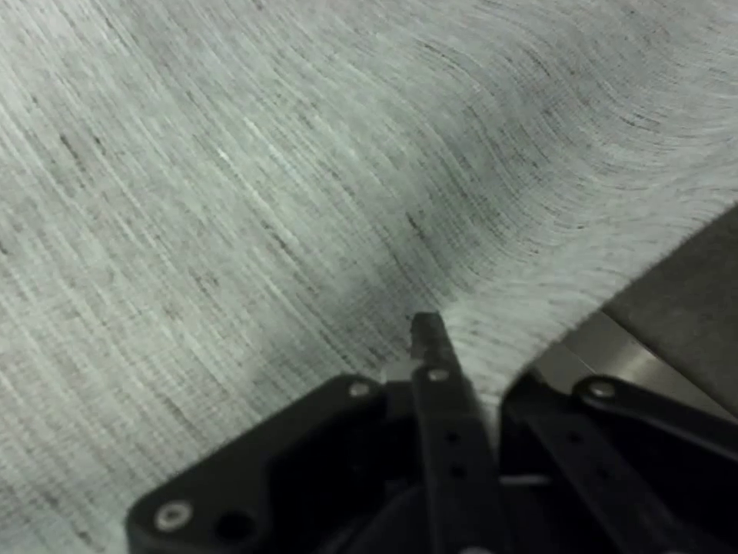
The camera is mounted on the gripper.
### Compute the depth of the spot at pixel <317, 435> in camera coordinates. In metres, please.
0.105 m

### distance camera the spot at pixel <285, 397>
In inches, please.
7.3 in

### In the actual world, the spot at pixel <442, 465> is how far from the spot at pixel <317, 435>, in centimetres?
2.5 cm

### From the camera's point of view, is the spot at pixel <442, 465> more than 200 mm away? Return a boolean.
false

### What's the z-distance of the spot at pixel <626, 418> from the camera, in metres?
0.115 m

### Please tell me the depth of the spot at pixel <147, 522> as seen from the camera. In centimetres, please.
8.2 cm

